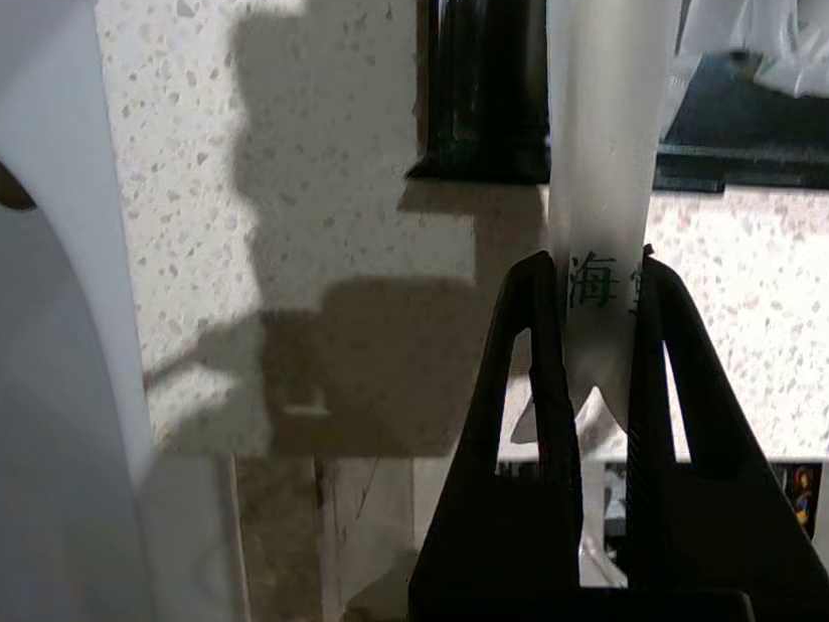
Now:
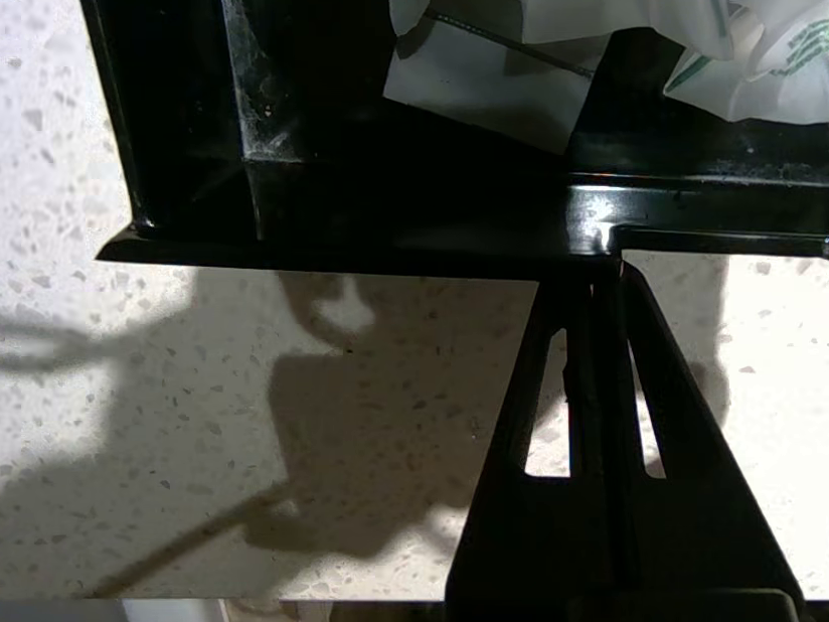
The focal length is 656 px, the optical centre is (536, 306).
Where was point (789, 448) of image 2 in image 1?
[826, 310]
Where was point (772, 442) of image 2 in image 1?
[812, 305]
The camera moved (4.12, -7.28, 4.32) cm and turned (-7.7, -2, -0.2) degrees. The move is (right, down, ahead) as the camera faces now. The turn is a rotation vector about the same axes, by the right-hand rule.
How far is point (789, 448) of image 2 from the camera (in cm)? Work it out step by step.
Match in image 1: (826, 310)
Lens distortion: small
Without the rotation = (826, 310) rotated by (7.7, 2, 0.2) degrees = (857, 222)
Parallax in y = 222 − 448 = -226 px
Pixels from centre = 222 − 306 = -84 px
Depth = (focal length × move down − pixels from centre × move ahead) / parallax = (656 × (-7.28) − (-84) × 4.32) / (-226) = (-4775.68 − (-362.88)) / (-226) = -4412.8 / (-226) = 19.5 cm
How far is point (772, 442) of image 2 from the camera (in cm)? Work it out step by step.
Match in image 1: (812, 305)
Lens distortion: small
Without the rotation = (812, 305) rotated by (7.7, 2, 0.2) degrees = (842, 217)
Parallax in y = 217 − 442 = -225 px
Pixels from centre = 217 − 306 = -89 px
Depth = (focal length × move down − pixels from centre × move ahead) / parallax = (656 × (-7.28) − (-89) × 4.32) / (-225) = (-4775.68 − (-384.48)) / (-225) = -4391.2 / (-225) = 19.5 cm
